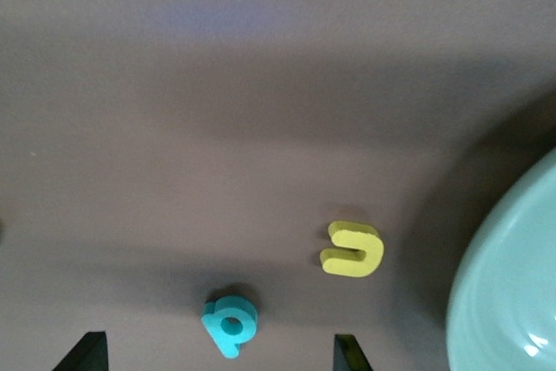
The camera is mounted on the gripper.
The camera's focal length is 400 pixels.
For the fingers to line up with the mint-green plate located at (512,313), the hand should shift 13.3 centimetres to the right.
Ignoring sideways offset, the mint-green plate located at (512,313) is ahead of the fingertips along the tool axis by 1.9 centimetres.
